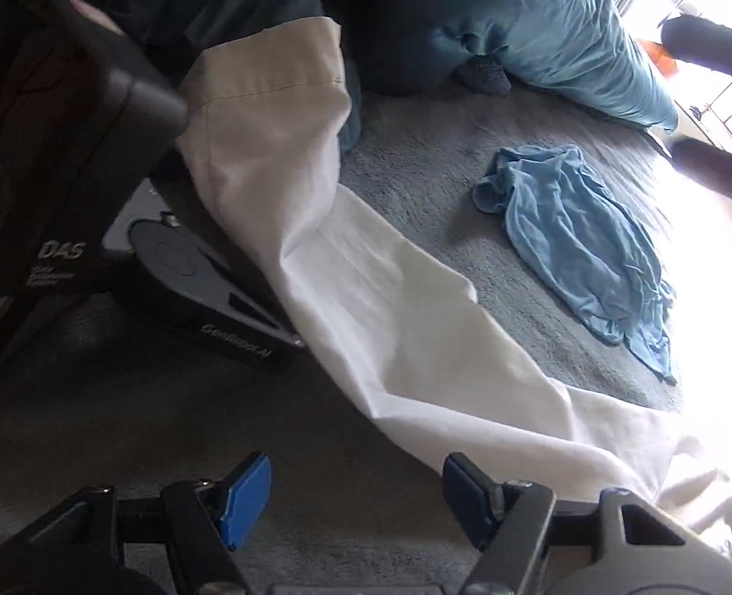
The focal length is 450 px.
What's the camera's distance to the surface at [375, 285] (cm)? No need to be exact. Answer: The camera is 26 centimetres from the surface at [375, 285].
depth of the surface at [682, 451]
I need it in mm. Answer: It's roughly 318 millimetres from the lens.
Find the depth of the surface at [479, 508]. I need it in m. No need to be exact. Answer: It's about 0.10 metres away.
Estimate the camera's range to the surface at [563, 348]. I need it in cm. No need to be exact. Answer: Its depth is about 33 centimetres.
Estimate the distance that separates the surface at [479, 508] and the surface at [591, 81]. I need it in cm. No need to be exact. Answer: They're about 70 centimetres apart.
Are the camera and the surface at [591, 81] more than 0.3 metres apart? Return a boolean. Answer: True
